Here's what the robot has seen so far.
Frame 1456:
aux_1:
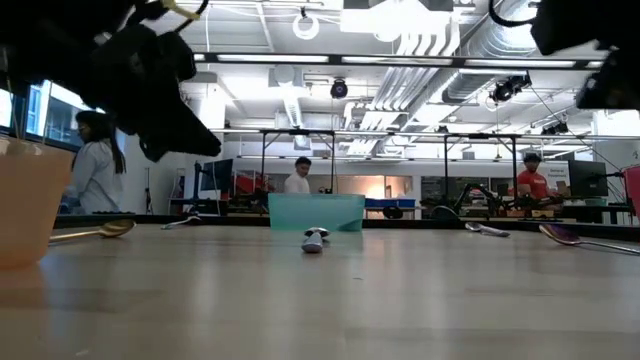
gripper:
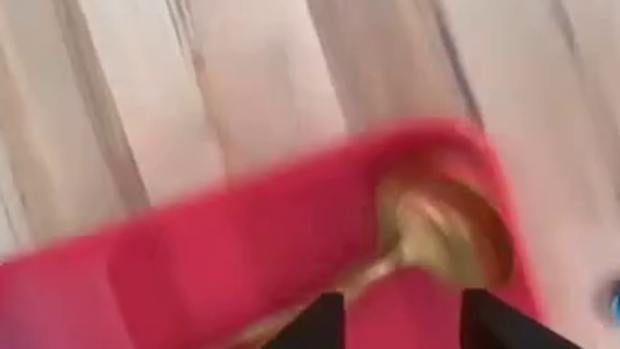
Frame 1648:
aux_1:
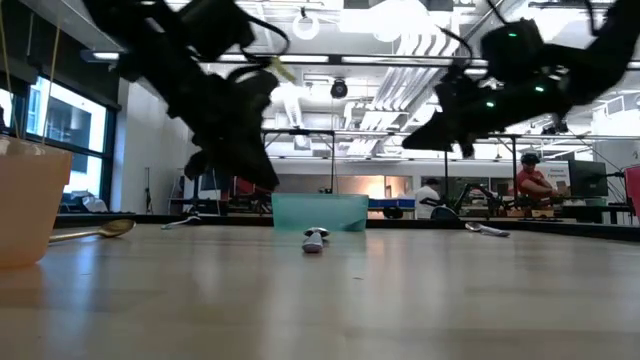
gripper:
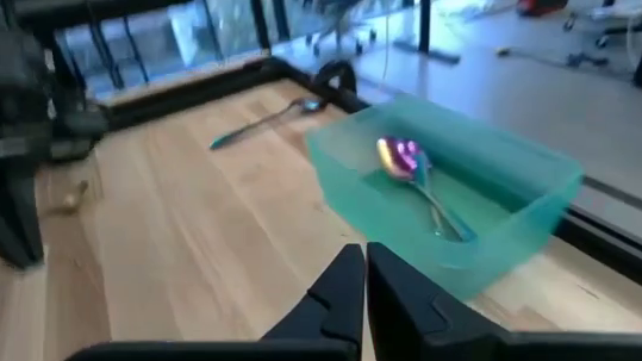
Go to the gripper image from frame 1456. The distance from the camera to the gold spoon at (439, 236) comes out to 7.6 inches.
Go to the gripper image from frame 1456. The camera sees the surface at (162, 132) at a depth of 9.3 inches.
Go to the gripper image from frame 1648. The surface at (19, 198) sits 9.8 inches from the camera.
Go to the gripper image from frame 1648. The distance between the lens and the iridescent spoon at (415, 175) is 14.5 inches.
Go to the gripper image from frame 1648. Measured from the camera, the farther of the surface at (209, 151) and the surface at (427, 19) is the surface at (427, 19).
